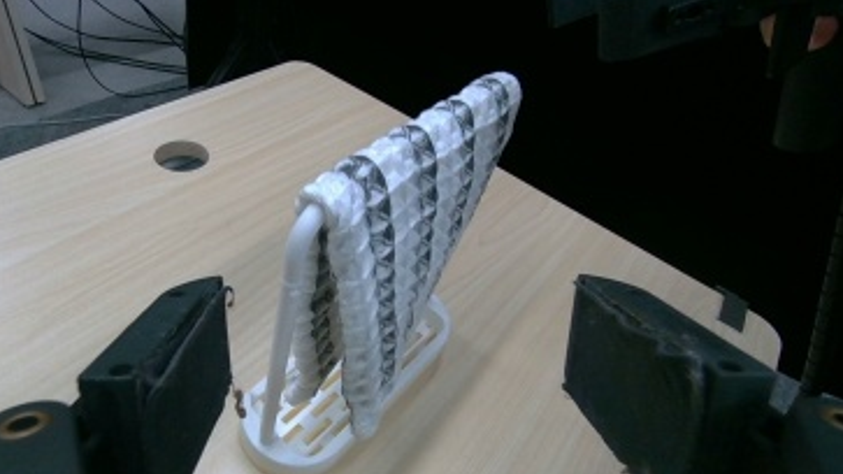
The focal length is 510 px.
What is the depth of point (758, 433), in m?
0.065
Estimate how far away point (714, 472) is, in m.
0.067
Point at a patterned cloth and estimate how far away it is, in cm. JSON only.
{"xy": [398, 194], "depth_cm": 17.8}
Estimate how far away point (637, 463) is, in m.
0.078
